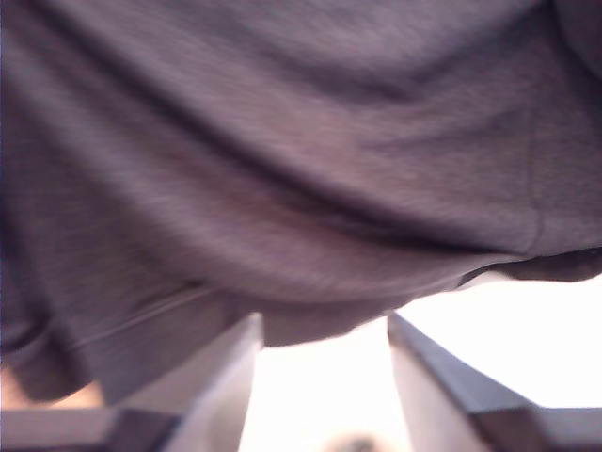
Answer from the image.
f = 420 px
From the lens, the spot at (412,379) is about 10.5 centimeters away.
The Euclidean distance from the spot at (505,432) to the spot at (412,379) measures 4.2 centimeters.
The spot at (462,377) has a depth from the camera of 8.9 centimeters.
The depth of the spot at (415,357) is 10.1 centimeters.
The spot at (505,432) and the spot at (431,353) differ in depth, and the closer of them is the spot at (505,432).
Measured from the camera, the spot at (404,376) is 11.2 centimeters away.
The distance between the lens and the spot at (202,426) is 8.6 centimeters.
